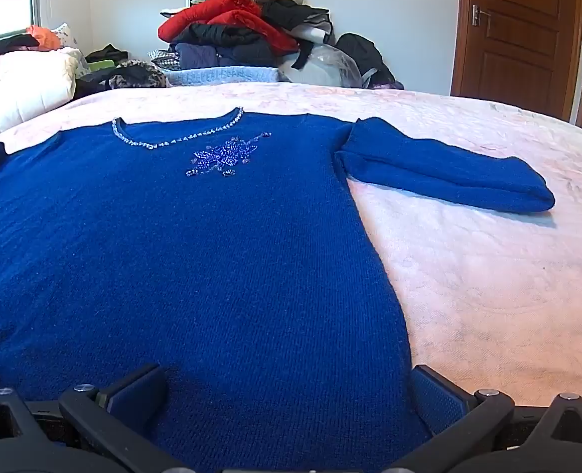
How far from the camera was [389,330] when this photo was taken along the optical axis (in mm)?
154

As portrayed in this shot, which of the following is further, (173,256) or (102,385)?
(173,256)

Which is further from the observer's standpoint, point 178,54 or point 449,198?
point 178,54

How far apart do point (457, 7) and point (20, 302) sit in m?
2.190

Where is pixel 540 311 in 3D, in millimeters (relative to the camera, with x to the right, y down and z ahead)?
(138, 37, 170)

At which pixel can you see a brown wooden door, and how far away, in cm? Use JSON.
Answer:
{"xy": [520, 19], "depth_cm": 142.3}

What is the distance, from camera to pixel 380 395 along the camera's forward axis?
0.129m

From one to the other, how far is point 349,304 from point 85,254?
16.2cm

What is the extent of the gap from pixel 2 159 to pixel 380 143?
49.7 cm

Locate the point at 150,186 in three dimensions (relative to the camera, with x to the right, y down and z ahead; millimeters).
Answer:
(-114, -43, 287)

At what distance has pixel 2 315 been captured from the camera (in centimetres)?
16.0

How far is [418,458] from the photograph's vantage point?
5.8cm

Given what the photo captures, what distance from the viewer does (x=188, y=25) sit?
64.02 inches

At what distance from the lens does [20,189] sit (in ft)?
1.009

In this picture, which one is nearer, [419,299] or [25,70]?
[419,299]

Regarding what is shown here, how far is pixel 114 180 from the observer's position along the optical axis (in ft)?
0.996

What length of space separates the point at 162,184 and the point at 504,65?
1.971 meters

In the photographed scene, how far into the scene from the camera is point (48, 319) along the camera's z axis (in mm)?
160
